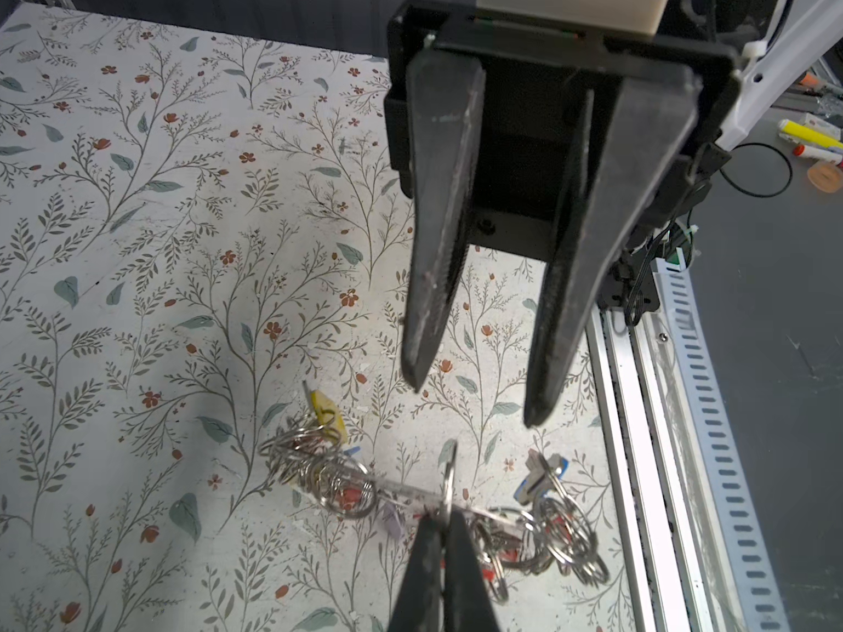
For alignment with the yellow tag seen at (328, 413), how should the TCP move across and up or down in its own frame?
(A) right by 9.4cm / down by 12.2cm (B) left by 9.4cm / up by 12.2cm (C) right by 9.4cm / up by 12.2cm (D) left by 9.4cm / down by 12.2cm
D
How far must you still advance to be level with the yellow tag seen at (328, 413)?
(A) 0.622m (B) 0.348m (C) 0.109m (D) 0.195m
D
